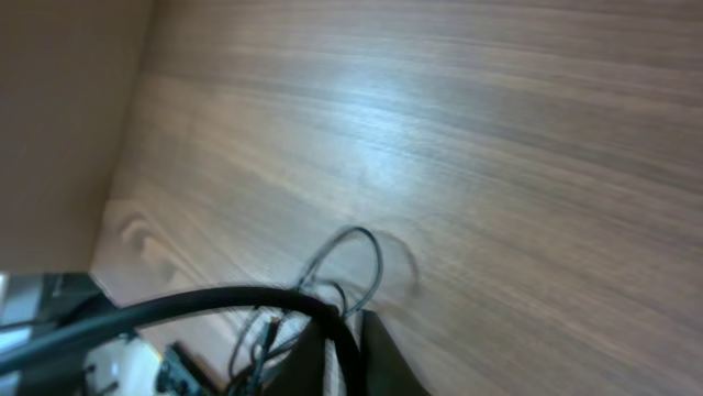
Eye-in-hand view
> So which is further, pixel 576,164 or pixel 148,376?
pixel 148,376
> So which is further, pixel 279,54 or pixel 543,155?
pixel 279,54
> Let me know whether pixel 512,187 is farther from the camera than 60 cm. Yes or no?
no
> distance pixel 279,54 and pixel 543,155
approximately 41.1 cm
> Let me know the depth of pixel 469,251.
approximately 38.1 cm
> Find the depth of pixel 459,343.
approximately 37.9 cm
> Find the real distance, not the image one, between pixel 459,343 and pixel 512,187.
approximately 17.4 cm
